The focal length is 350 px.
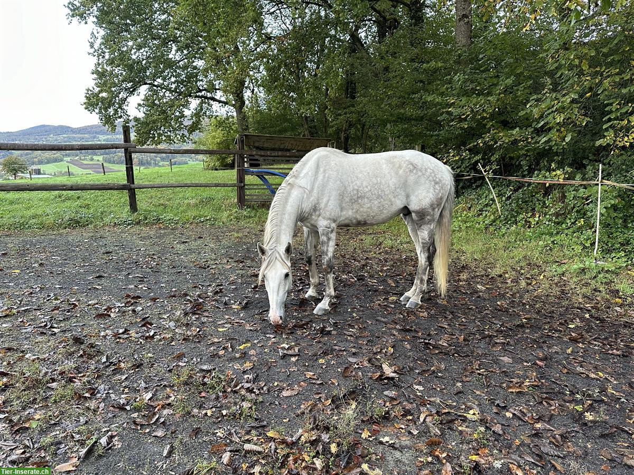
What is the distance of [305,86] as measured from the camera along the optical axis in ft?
37.8

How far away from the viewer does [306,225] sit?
409 cm

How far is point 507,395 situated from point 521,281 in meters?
2.83

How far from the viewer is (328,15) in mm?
10992

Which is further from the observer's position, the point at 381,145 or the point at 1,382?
the point at 381,145

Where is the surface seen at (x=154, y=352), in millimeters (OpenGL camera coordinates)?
(-1461, -1033, -3115)

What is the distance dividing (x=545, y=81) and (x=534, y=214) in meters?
2.45

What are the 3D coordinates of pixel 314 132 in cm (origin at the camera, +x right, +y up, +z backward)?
(-11, 504, -1666)

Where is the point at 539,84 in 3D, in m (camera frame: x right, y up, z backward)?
(4.42, 3.03, -6.87)

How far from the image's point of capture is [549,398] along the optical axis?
8.39ft

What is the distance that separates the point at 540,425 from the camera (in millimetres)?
2287

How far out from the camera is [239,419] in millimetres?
2344

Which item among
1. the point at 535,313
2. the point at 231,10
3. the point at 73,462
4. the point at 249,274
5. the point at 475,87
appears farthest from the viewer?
the point at 231,10

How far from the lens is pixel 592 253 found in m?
5.51

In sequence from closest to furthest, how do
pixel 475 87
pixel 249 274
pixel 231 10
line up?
pixel 249 274 → pixel 475 87 → pixel 231 10

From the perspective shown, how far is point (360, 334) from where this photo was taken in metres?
3.48

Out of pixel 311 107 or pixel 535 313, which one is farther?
pixel 311 107

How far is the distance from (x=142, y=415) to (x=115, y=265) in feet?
11.7

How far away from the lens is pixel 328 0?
449 inches

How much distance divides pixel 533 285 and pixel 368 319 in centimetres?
263

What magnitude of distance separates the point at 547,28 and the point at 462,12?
1.89 metres

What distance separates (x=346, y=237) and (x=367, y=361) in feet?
14.8

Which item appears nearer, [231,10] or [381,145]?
[231,10]
